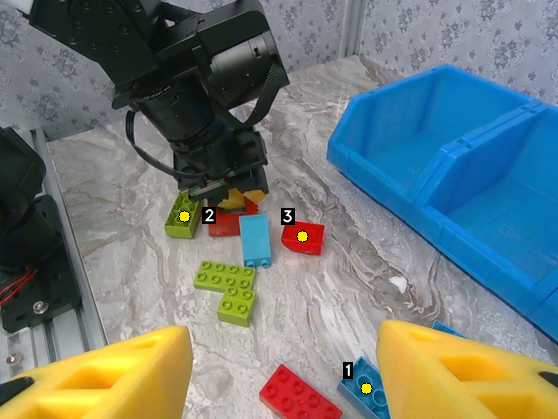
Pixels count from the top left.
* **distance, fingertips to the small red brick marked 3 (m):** 0.307
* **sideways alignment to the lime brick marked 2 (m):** left: 0.118
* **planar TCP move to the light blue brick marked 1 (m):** right: 0.073; down: 0.188
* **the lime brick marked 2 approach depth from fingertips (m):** 0.308
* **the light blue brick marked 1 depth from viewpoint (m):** 0.288
